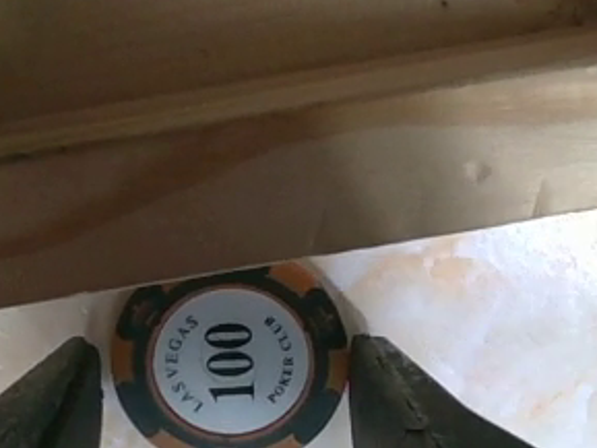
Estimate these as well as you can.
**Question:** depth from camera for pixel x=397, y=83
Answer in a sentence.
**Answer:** The distance between the lens and pixel x=397, y=83 is 9.9 cm.

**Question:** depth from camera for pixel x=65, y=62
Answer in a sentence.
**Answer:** The distance between the lens and pixel x=65, y=62 is 13.5 cm.

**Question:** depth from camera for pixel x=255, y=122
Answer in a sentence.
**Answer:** The distance between the lens and pixel x=255, y=122 is 9.1 cm.

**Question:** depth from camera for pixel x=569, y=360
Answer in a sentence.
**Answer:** The distance between the lens and pixel x=569, y=360 is 15.7 cm.

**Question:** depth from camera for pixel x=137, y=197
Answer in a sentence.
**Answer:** The distance between the lens and pixel x=137, y=197 is 9.1 cm.

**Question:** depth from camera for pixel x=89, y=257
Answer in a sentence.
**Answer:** The distance between the lens and pixel x=89, y=257 is 9.3 cm.

